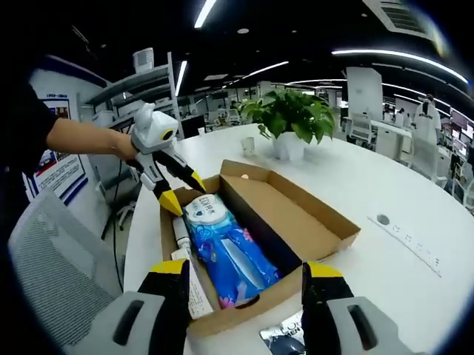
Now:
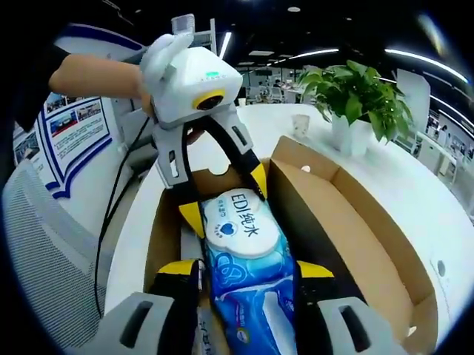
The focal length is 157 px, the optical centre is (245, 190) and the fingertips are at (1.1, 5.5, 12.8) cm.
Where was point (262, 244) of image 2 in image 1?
[217, 215]
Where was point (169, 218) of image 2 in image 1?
[166, 216]
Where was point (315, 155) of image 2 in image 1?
[249, 167]
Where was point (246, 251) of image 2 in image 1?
[210, 220]
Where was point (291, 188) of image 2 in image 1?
[233, 190]
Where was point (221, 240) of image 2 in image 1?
[196, 219]
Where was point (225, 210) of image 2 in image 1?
[197, 206]
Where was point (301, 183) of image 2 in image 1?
[240, 186]
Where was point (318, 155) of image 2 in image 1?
[252, 166]
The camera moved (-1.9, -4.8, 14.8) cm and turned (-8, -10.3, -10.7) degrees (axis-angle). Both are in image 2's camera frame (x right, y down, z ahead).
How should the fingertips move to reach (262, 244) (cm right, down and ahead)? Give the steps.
Match in image 1: (217, 215)
Lens distortion: small
Without the rotation = (217, 215) rotated by (8, 10.3, 10.7) degrees = (244, 190)
Shift in y = 190 - 244 = -54 px
Pixels from centre = 190 - 190 = 0 px
Depth = (focal length * move down - pixels from centre * move ahead) / shift = (157 * (-4.8) - 0 * 14.8) / (-54) = (-753.6 - 0) / (-54) = -753.6 / (-54) = 14.0 cm
Right of the camera ~ 1.6 cm
Down from the camera ~ 5.1 cm
Offset = (right, down, depth) - fingertips = (1.6, 5.1, 14.0) - (1.1, 5.5, 12.8) = (0.5, -0.4, 1.2) cm
Between the fingers? maybe
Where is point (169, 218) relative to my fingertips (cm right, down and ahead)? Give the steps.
Match in image 1: (166, 216)
Lens distortion: small
Without the rotation = (166, 216) rotated by (8, 10.3, 10.7) degrees = (198, 181)
Shift in y = 181 - 218 = -37 px
Pixels from centre = 181 - 190 = -9 px
Depth = (focal length * move down - pixels from centre * move ahead) / shift = (157 * (-4.8) - (-9) * 14.8) / (-37) = (-753.6 - (-133.2)) / (-37) = -620.4 / (-37) = 16.8 cm
Right of the camera ~ -9.0 cm
Down from the camera ~ 3.4 cm
Offset = (right, down, depth) - fingertips = (-9.0, 3.4, 16.8) - (1.1, 5.5, 12.8) = (-10.1, -2.1, 4.0) cm
Between the fingers? no
